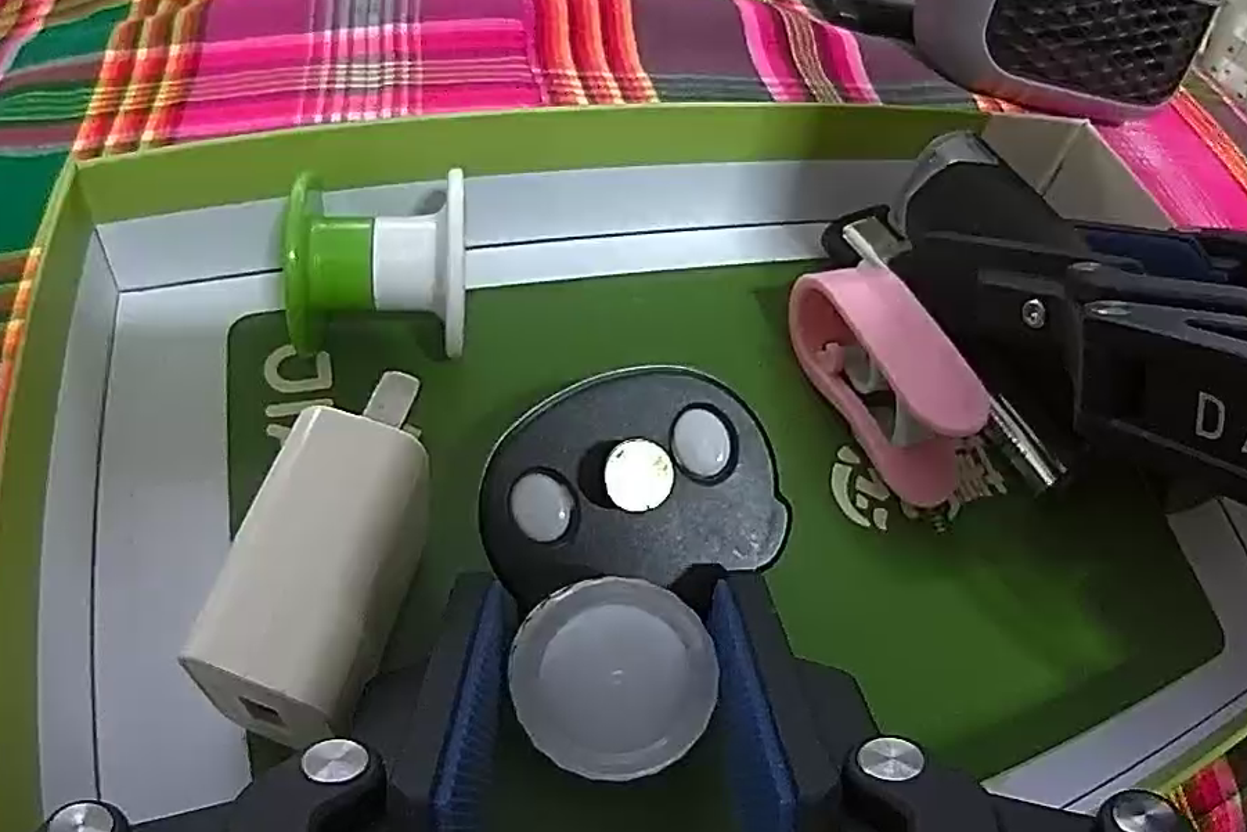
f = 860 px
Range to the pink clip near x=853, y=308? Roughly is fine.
Maybe 15 centimetres.
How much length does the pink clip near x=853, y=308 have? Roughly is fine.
Looks like 4 centimetres.
